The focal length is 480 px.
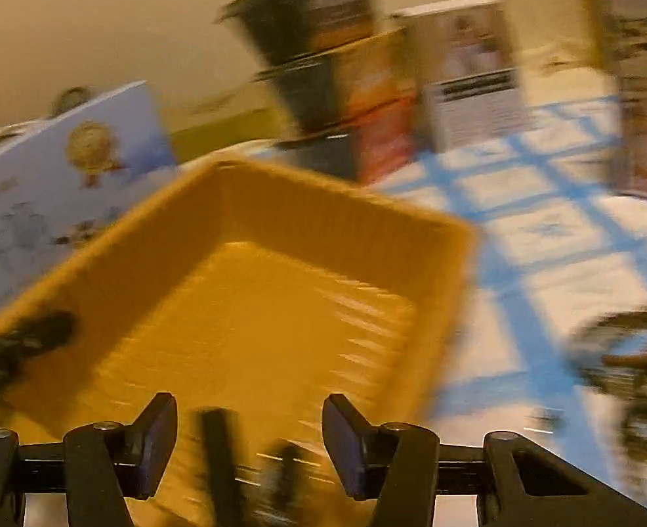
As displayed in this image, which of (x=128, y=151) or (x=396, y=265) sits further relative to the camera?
(x=128, y=151)

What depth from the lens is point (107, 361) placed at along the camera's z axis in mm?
285

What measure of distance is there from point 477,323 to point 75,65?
1.266m

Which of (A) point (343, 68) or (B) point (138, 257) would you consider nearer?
(B) point (138, 257)

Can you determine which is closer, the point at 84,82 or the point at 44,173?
the point at 44,173

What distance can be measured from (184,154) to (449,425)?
2.491ft

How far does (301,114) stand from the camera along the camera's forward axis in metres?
0.553

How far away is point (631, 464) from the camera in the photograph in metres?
0.191

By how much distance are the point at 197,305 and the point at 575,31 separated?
1239 mm

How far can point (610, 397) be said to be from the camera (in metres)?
0.230

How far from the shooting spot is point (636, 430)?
0.205m

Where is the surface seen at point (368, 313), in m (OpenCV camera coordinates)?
(0.032, 0.035, 0.345)

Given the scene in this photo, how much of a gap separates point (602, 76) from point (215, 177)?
2.638 feet

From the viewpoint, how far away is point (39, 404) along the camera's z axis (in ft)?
0.778

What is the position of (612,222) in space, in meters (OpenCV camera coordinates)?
(0.252, -0.037, 0.371)

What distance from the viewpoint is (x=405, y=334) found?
0.320 m

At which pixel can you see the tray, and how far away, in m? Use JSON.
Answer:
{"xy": [250, 305], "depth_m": 0.340}

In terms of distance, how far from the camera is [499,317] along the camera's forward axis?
0.316 m
